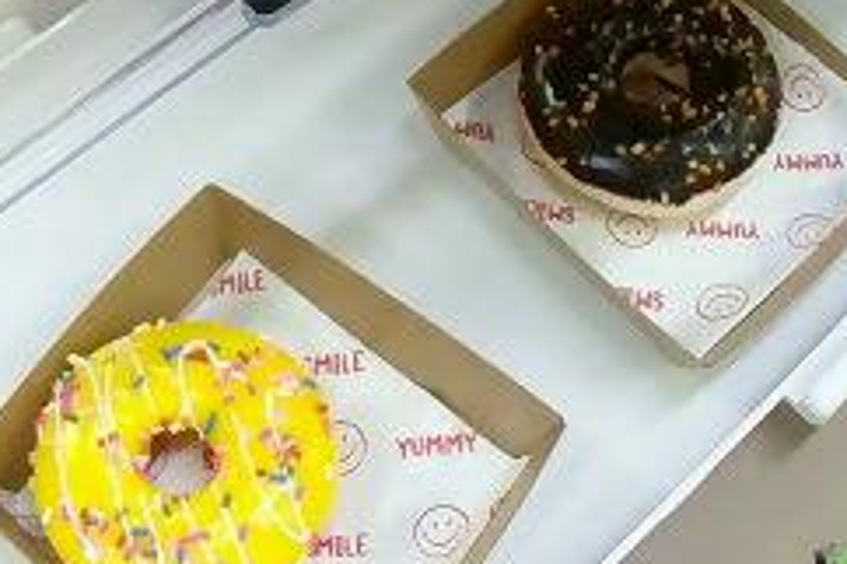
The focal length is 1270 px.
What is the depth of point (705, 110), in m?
0.428
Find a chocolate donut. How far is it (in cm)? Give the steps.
Location: (645, 78)
Edges: (526, 51), (772, 133)
Apparent size = √((772 - 526)² + (133 - 51)²) = 259 px
Actual size ≈ 9.1 cm
Depth = focal length · actual size / apparent size = 1270 · 9.1 / 259 = 44.6 cm
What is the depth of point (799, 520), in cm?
39.8
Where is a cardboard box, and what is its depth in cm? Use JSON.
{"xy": [215, 225], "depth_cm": 41.2}
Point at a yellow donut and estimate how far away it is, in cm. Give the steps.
Location: (145, 548)
Edges: (33, 469), (334, 469)
Apparent size = 334 - 33 = 301 px
Actual size ≈ 9.1 cm
Depth = focal length · actual size / apparent size = 1270 · 9.1 / 301 = 38.4 cm
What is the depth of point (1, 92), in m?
0.260
